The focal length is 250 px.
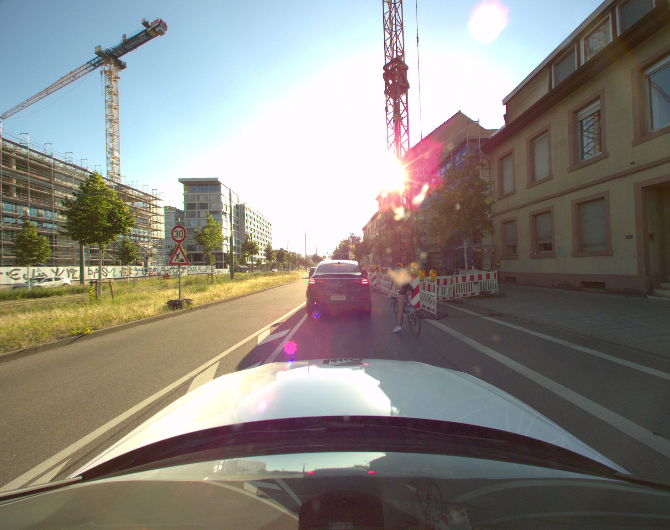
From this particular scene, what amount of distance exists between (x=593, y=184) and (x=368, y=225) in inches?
2209

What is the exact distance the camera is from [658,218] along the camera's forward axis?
8.19 m

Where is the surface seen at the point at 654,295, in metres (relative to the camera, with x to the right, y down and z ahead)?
(9.95, 1.00, 7.92)

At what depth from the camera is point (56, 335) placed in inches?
213

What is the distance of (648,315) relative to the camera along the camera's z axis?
20.4ft

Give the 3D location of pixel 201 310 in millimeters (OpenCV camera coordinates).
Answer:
(-4931, 1641, 8955)

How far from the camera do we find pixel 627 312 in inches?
261

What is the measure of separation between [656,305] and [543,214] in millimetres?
6203

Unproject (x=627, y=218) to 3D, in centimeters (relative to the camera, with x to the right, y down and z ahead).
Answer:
(984, -153, 857)

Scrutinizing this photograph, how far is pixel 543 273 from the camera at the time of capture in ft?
39.6

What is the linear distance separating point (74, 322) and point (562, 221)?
687 inches

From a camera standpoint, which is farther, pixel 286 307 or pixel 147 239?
pixel 147 239

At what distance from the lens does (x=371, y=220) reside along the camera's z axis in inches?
2329

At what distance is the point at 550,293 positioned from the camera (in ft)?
33.6

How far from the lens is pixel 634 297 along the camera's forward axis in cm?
838

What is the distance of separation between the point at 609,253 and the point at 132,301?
1872cm

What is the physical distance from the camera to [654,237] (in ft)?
27.1

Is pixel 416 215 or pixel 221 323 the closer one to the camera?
pixel 221 323

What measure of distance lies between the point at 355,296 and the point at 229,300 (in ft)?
21.9

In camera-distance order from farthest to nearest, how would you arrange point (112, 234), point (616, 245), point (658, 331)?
1. point (112, 234)
2. point (616, 245)
3. point (658, 331)

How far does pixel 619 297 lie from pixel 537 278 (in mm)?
3972

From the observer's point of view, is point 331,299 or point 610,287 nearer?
point 331,299

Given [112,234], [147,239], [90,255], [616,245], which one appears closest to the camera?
[616,245]
